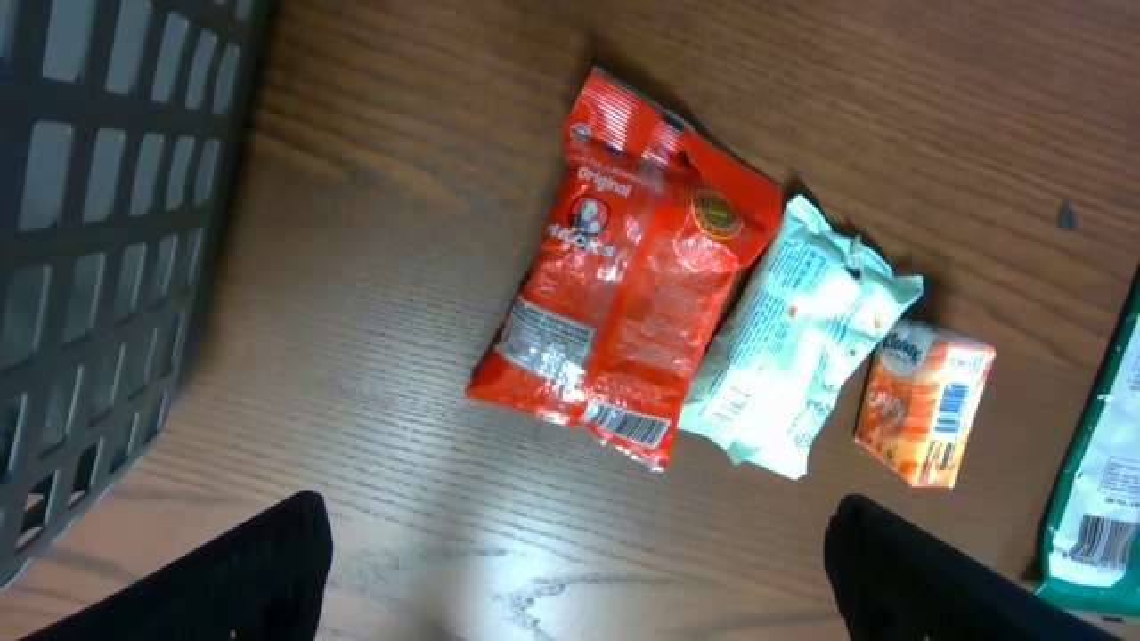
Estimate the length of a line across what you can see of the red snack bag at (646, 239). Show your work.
Actual size ≈ 15.1 cm
Edges: (576, 423), (690, 126)
Apparent size = √((690 − 576)² + (423 − 126)²) = 318 px
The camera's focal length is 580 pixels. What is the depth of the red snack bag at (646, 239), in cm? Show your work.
Distance = focal length × actual size ÷ apparent size = 580 × 15.1 ÷ 318 = 27.5 cm
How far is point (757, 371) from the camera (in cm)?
28.6
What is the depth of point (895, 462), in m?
0.289
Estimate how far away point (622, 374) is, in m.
0.274
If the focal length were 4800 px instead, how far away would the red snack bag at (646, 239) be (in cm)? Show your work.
Distance = focal length × actual size ÷ apparent size = 4800 × 15.1 ÷ 318 = 227.9 cm
